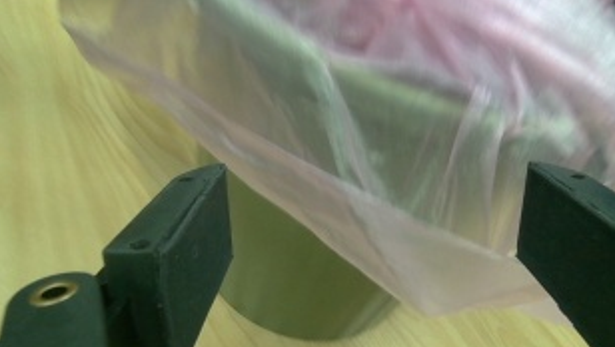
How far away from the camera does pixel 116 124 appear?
37.7 cm

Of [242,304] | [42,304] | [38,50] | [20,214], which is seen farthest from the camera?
[38,50]

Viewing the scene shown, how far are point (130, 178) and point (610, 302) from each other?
12.89 inches

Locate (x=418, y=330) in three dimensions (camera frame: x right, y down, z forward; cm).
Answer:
(7.9, 11.1, 30.5)

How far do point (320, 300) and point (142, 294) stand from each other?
182 mm

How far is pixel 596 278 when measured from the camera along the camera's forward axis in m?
0.070

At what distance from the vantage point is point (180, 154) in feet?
1.214

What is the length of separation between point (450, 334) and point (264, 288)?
151 mm

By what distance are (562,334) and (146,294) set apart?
1.205 ft

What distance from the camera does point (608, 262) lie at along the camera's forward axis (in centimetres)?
6.7

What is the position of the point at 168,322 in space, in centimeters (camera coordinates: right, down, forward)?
(-2.1, 2.3, 6.9)

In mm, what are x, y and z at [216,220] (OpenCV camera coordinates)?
(-18, 10, 91)

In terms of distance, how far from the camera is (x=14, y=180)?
31.2cm

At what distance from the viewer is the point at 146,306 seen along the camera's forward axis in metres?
0.068

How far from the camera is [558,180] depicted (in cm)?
8.3

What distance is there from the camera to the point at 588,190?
0.256 ft

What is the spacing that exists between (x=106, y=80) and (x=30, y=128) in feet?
0.283

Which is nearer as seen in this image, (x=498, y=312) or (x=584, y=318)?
(x=584, y=318)

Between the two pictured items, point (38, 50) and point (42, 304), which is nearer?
point (42, 304)

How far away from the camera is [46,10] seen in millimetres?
471

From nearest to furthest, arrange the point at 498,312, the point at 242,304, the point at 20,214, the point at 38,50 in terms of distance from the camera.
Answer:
the point at 242,304
the point at 20,214
the point at 498,312
the point at 38,50

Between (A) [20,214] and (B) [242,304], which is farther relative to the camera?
(A) [20,214]

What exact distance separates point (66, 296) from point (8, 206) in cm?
28.1
